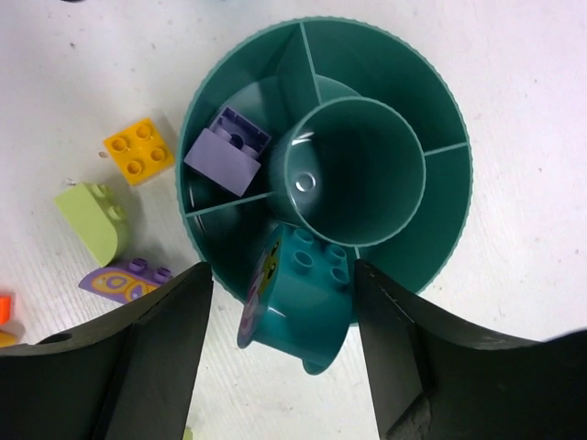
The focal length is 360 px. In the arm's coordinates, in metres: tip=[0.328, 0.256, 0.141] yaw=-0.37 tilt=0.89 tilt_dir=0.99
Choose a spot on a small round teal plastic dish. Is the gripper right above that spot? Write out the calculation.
Small round teal plastic dish: pixel (303, 64)
Spot straight below the gripper: (282, 269)
Error right in the image ≈ 0.016 m
Error up in the image ≈ 0.094 m
Image right, in the arm's axes = (cos(yaw), sin(yaw)) = (cos(-0.37), sin(-0.37)) = (0.932, -0.362)
Image up, in the arm's axes = (-sin(yaw), cos(yaw)) = (0.362, 0.932)
Move = error right * image right + error up * image up = 0.016 * (0.932, -0.362) + 0.094 * (0.362, 0.932) = (0.049, 0.082) m
New position = tip + move = (0.328, 0.256) + (0.049, 0.082) = (0.377, 0.338) m
Distance to move = sqrt(0.049^2 + 0.082^2) = 0.096 m
Lined up (within 0.02 m)? 0.096 >= 0.02, so no
